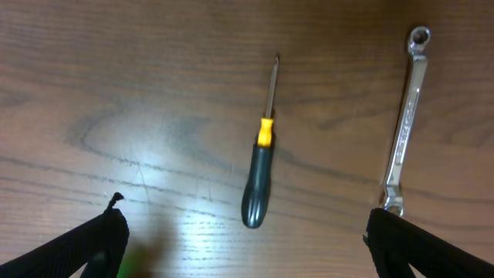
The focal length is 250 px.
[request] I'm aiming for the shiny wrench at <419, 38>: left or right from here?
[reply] Right
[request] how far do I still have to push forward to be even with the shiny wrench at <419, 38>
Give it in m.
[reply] 0.146 metres
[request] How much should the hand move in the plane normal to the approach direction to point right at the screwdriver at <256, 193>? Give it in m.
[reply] Right: 0.010 metres and down: 0.063 metres
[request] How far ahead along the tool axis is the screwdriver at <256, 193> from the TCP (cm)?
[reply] 10.7 centimetres
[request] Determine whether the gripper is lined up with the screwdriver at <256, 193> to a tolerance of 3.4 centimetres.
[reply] No
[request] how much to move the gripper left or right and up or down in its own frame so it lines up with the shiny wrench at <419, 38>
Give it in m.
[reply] Right: 0.141 metres and up: 0.061 metres
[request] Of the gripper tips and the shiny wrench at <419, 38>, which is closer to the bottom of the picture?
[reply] The gripper tips
